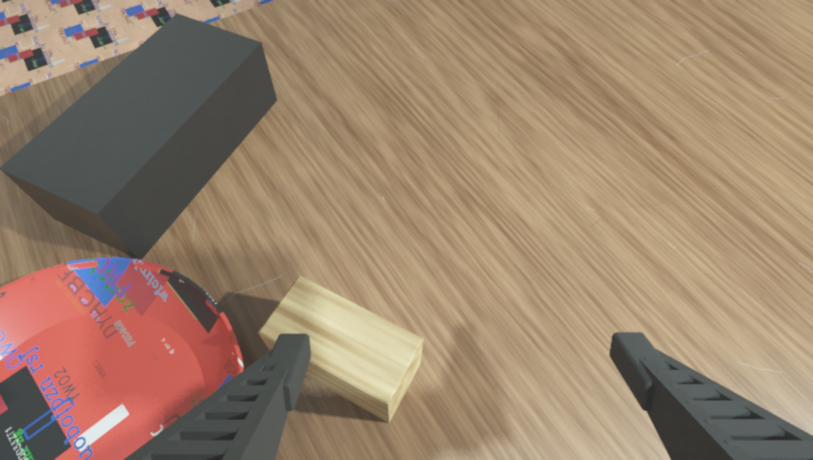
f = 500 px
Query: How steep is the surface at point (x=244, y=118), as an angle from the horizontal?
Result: Approx. 90 deg
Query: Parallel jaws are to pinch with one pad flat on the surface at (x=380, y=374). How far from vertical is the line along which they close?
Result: Approx. 0 deg
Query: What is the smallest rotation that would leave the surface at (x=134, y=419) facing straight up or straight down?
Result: Approx. 0 deg
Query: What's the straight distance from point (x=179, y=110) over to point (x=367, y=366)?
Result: Approx. 6.2 inches
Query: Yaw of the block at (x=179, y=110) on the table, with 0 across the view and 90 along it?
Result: Approx. 65 deg
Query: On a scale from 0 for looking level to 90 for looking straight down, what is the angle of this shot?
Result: Approx. 58 deg
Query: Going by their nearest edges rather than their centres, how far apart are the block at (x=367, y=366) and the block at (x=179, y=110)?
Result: Approx. 3.5 inches
